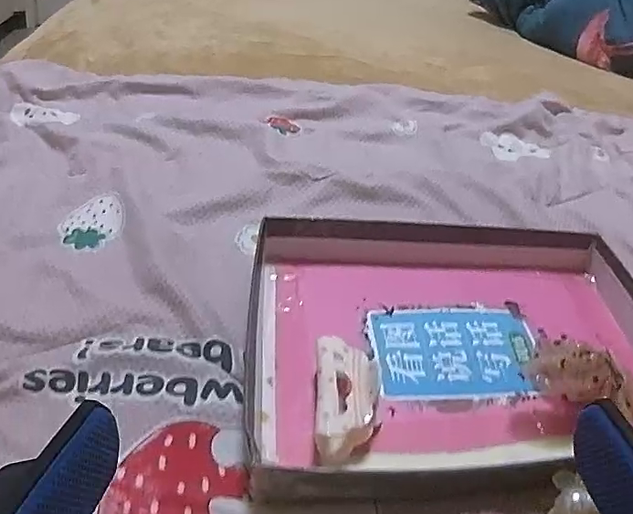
> Which is nearer to us in this shot, the spot at (49,256) or the spot at (15,95)?
the spot at (49,256)
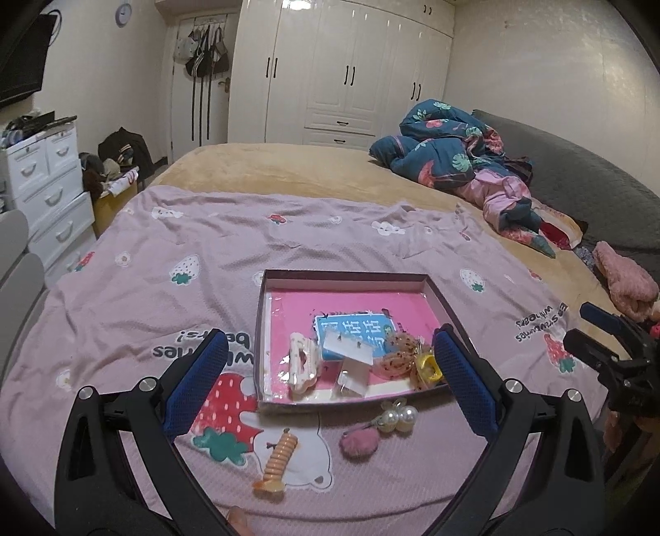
> Which is nearer to us in this shot, the spot at (247,125) or the spot at (117,189)?
the spot at (117,189)
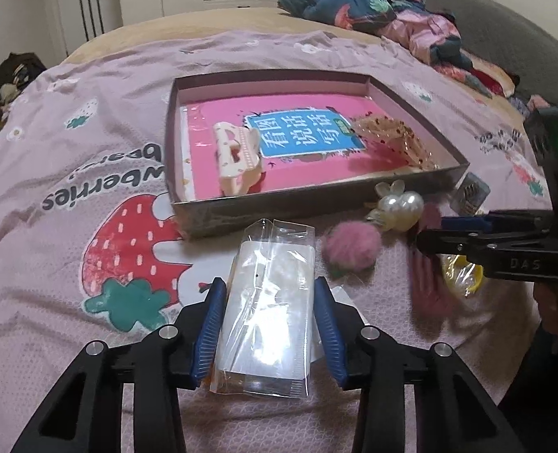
> Which is nearer to us in this shot, the spot at (96,86) or the spot at (323,257)?
the spot at (323,257)
